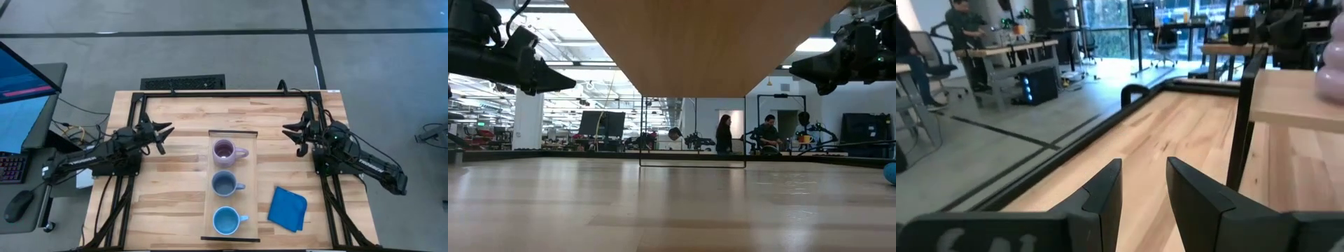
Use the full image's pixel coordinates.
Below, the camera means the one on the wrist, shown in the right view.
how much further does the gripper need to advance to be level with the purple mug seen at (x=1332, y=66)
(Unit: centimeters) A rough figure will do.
12 centimeters
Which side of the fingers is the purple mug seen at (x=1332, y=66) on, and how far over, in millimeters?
183 millimeters right
